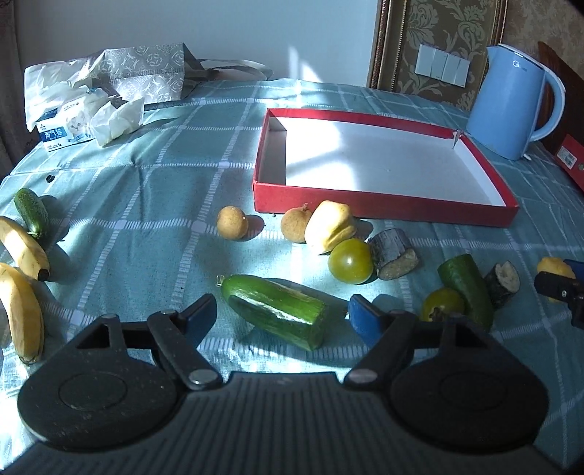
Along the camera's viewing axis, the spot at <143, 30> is 559 mm out.
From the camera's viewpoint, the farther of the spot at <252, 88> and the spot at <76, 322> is the spot at <252, 88>.
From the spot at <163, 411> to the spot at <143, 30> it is 906 mm.
